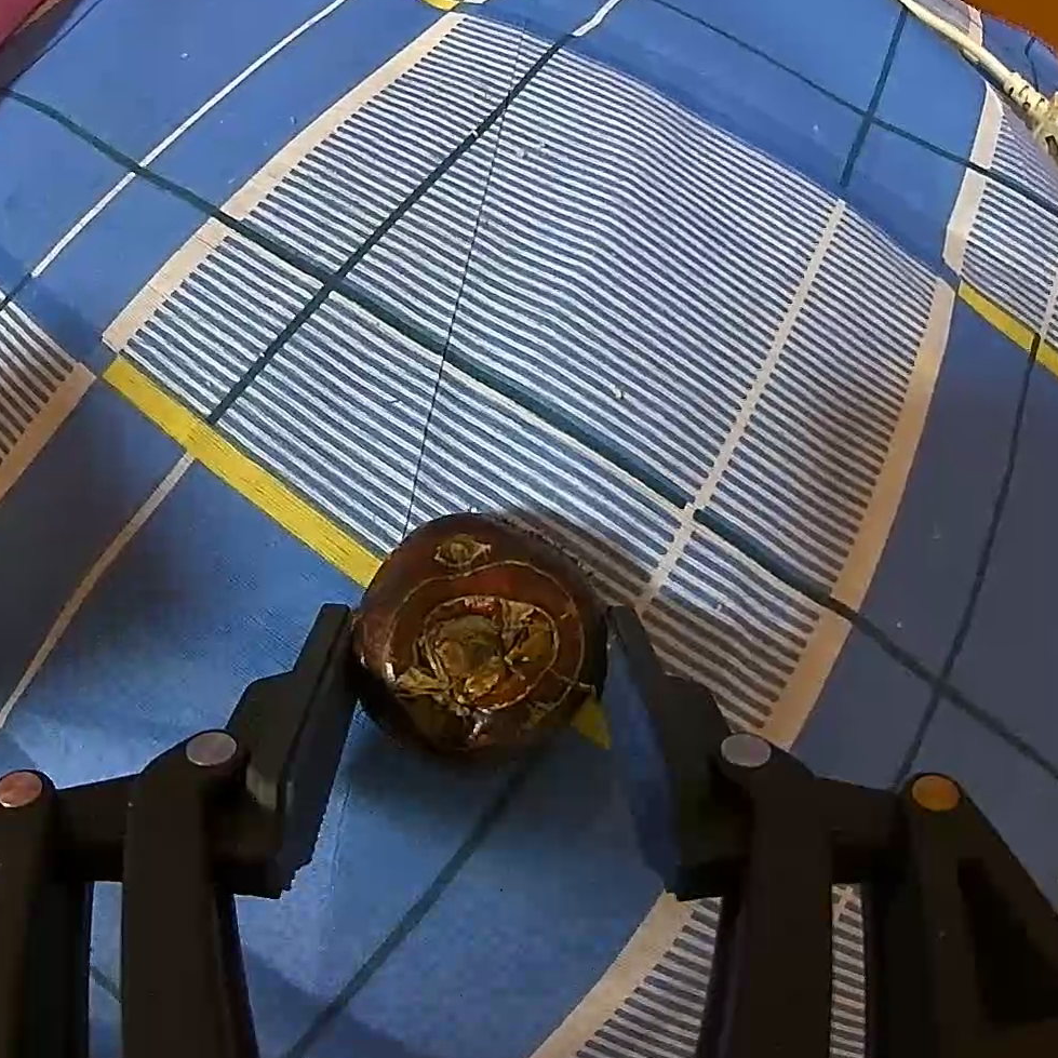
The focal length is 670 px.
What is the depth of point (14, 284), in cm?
14.8
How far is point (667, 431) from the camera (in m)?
0.14
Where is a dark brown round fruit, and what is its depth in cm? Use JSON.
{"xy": [479, 647], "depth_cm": 10.2}
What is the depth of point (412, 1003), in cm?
9.5
